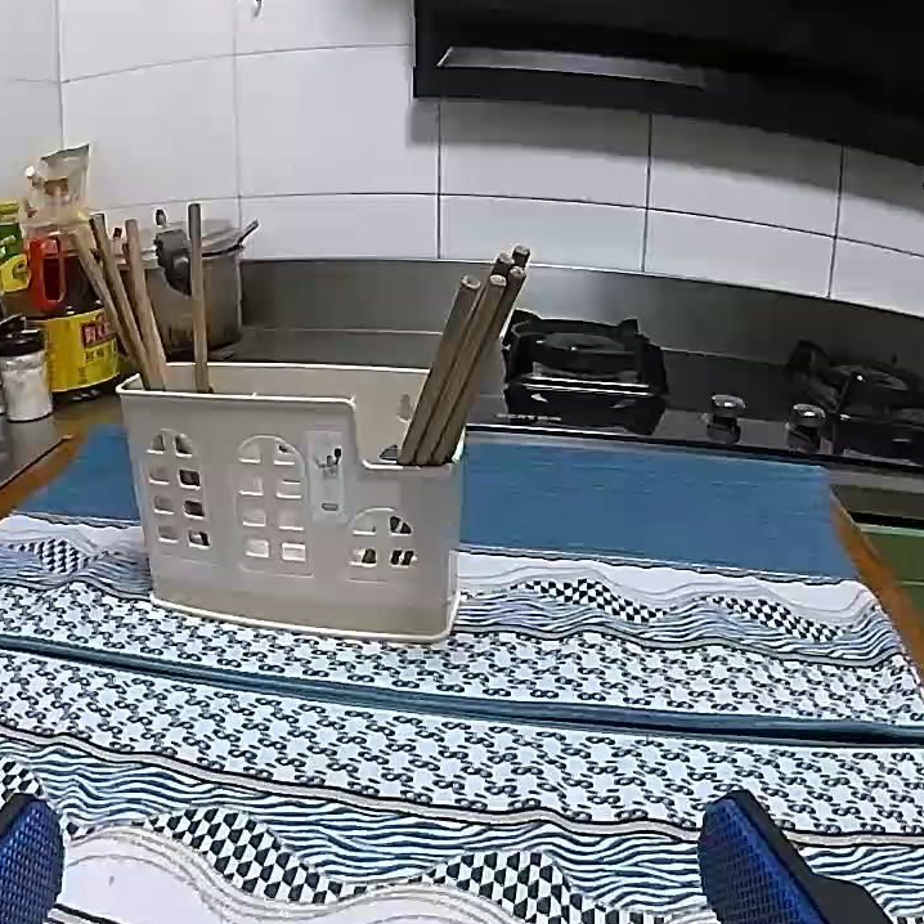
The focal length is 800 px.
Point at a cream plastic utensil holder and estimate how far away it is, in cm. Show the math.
Position in the image: (273, 519)
Opposite edges: (283, 626), (292, 364)
Span in the image = √((292 − 283)² + (626 − 364)²) = 262 px
Physical span ≈ 15.6 cm
Distance = focal length × physical span ÷ span in the image = 800 × 15.6 ÷ 262 = 47.6 cm
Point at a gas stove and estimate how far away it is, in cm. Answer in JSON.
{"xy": [573, 373], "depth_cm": 95.7}
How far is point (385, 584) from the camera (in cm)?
44.4
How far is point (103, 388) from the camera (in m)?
0.973
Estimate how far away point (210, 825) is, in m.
0.341
